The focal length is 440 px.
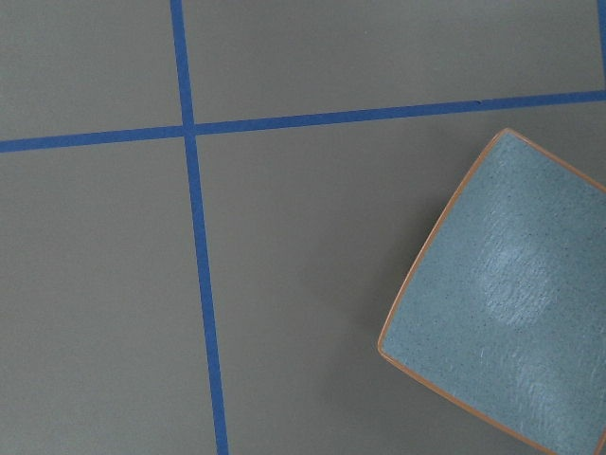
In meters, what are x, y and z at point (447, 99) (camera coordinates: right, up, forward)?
(0.135, 0.122, 0.411)

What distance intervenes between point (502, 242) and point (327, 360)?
0.604 ft

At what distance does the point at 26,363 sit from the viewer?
0.384 meters

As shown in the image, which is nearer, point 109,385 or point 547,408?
point 547,408

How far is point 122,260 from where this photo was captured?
0.390 meters

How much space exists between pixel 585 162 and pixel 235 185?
334 millimetres

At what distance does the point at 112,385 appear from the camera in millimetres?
390

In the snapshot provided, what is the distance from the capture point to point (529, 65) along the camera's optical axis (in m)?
0.417

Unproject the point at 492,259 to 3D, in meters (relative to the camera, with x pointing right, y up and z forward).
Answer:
(0.154, -0.024, 0.356)

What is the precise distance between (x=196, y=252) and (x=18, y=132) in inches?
7.35

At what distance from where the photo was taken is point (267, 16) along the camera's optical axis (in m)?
0.399

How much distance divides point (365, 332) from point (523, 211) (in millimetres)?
171

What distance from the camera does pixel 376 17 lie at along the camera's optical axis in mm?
406

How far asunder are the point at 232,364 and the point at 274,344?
41 mm

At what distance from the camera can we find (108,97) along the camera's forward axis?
389 mm

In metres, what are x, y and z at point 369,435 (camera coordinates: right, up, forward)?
(0.062, -0.191, 0.407)

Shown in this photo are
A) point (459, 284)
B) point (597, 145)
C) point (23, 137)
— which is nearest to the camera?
point (459, 284)

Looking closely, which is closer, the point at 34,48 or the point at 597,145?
the point at 34,48

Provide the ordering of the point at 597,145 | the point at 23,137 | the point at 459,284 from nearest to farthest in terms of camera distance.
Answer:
the point at 459,284
the point at 23,137
the point at 597,145

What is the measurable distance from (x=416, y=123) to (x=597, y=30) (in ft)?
0.668

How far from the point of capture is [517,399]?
35.3cm

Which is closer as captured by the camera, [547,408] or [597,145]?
[547,408]

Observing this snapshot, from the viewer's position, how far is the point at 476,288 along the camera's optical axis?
1.164ft
